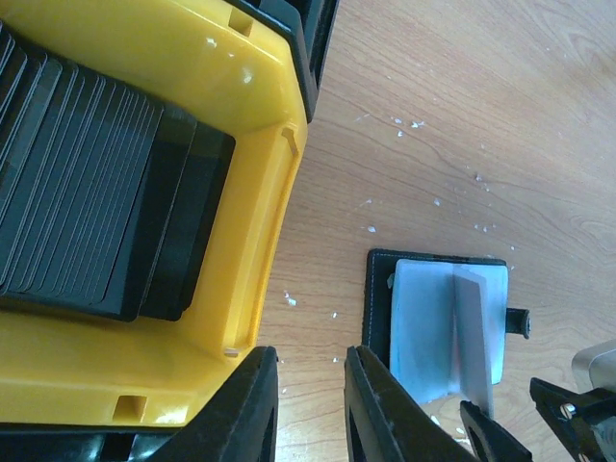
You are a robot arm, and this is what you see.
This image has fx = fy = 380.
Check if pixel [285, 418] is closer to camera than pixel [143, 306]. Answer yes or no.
No
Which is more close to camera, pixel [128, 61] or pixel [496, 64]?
Pixel [128, 61]
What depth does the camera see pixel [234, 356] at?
14.5cm
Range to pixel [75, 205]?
14.0cm
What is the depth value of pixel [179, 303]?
16.4cm
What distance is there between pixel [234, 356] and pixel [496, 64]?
32.8cm
